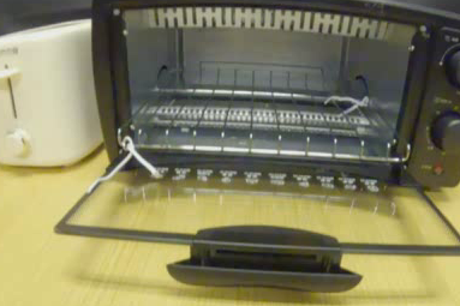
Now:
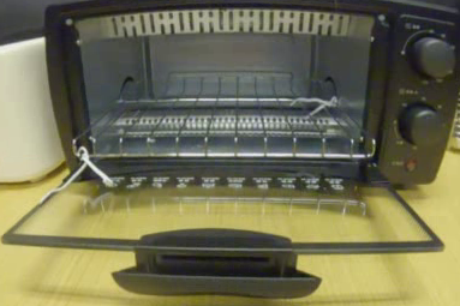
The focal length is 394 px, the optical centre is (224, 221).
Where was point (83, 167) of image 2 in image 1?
[128, 157]
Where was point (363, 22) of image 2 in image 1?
[402, 30]
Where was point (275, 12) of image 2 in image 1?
[317, 14]
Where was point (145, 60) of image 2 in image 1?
[179, 49]
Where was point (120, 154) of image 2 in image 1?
[164, 145]
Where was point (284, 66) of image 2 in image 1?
[315, 62]
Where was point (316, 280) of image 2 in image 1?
[357, 277]
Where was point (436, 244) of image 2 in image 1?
out of view
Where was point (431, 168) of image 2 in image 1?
[457, 173]
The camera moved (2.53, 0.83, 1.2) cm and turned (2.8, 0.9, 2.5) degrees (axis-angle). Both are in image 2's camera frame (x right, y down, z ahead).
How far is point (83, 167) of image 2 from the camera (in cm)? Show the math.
Same point in image 1: (128, 157)
Lens distortion: too large to triangulate
Depth by eye: about 31.9 cm
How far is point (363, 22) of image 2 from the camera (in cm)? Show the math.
Same point in image 1: (402, 30)
Lens distortion: too large to triangulate
Depth by eye: about 24.6 cm
